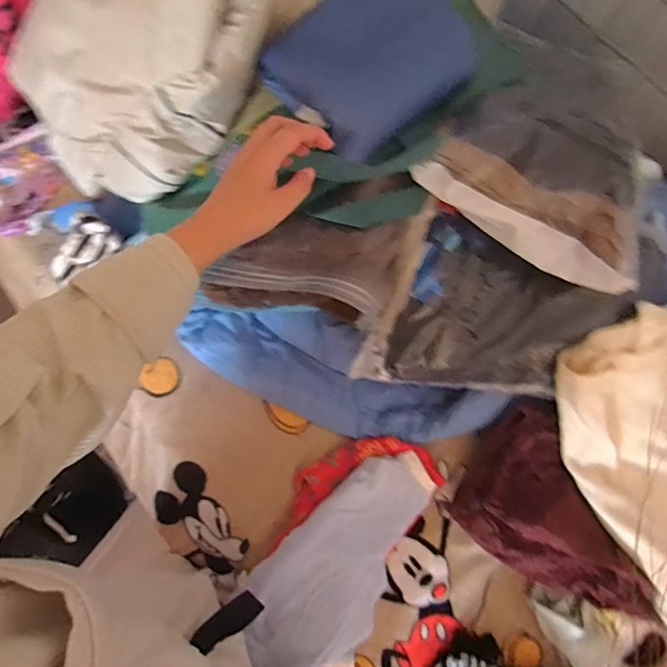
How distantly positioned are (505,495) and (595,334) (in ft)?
0.760

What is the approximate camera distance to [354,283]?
49.5 centimetres

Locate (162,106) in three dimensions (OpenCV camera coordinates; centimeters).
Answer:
(-17.2, -22.9, 46.0)

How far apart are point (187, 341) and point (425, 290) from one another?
1.147 feet

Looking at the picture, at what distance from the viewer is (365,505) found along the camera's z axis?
63.2cm

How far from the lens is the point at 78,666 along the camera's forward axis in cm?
23.0

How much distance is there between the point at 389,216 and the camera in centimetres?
50.0

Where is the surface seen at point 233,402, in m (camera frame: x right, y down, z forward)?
(-0.147, 0.100, 0.688)

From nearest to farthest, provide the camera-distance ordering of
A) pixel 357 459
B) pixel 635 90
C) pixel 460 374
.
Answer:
pixel 460 374, pixel 357 459, pixel 635 90

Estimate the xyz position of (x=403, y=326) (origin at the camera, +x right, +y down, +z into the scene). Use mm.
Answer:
(82, -9, 566)

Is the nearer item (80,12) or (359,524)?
(80,12)

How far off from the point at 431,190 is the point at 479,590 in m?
0.532

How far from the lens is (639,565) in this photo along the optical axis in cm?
56.9

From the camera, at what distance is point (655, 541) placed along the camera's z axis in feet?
2.007

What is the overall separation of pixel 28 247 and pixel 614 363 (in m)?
0.836

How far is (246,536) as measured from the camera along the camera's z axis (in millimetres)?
659

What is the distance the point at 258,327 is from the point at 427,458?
30.0cm

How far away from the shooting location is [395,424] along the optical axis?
66.0 cm

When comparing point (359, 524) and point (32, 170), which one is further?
point (32, 170)

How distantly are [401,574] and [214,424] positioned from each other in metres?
0.330

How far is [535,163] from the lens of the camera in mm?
467

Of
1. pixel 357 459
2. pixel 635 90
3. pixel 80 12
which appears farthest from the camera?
pixel 635 90

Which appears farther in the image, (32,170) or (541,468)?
(32,170)
